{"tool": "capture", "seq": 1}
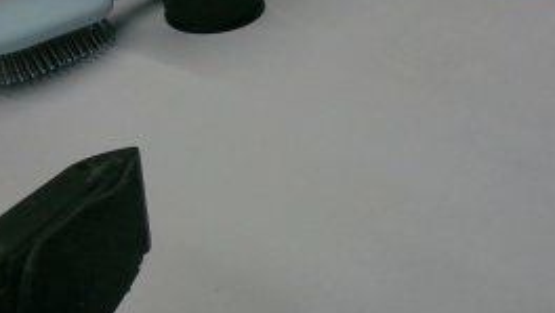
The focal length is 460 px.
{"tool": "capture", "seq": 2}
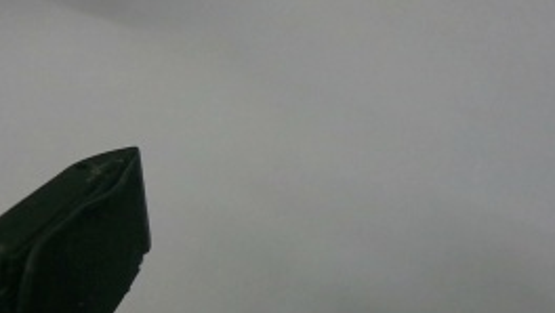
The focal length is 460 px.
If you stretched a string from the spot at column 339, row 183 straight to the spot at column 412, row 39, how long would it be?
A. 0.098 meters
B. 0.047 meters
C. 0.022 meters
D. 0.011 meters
A

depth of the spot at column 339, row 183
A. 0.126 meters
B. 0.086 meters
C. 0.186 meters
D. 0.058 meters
C

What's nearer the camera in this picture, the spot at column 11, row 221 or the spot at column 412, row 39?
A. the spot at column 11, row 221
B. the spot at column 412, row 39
A

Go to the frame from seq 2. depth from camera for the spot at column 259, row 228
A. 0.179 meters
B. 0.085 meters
A

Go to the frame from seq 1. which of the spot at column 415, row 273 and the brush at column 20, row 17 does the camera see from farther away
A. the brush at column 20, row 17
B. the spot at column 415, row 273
A

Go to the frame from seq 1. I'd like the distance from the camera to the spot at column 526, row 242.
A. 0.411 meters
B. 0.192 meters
B

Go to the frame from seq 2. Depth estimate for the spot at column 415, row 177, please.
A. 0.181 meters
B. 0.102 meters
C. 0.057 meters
A

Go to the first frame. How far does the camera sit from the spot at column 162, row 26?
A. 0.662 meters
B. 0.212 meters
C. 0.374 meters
C

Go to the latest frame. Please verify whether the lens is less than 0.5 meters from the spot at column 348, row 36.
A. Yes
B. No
A

